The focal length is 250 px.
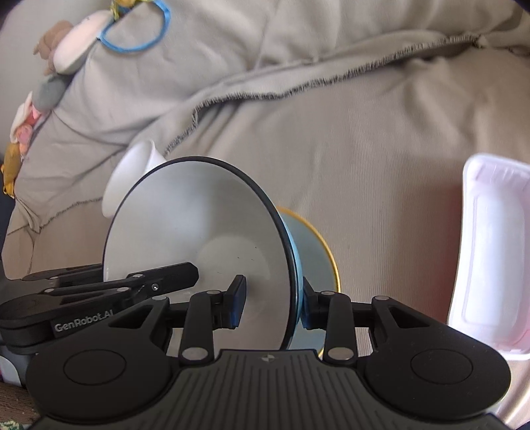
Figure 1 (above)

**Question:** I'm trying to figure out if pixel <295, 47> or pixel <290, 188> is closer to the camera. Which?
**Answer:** pixel <290, 188>

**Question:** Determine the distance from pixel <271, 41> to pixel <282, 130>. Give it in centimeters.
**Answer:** 18.6 cm

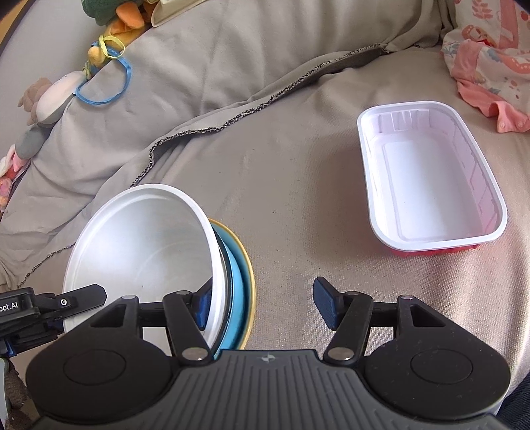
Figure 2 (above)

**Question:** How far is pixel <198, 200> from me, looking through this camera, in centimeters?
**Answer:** 33.5 cm

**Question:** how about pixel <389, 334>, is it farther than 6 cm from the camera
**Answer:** yes

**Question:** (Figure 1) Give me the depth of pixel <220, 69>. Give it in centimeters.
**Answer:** 40.0 cm

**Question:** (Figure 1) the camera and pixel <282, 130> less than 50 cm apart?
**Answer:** yes

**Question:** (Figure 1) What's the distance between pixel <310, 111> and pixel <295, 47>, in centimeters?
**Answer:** 16.2 cm

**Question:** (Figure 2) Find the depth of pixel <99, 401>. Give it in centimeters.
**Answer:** 3.3 cm

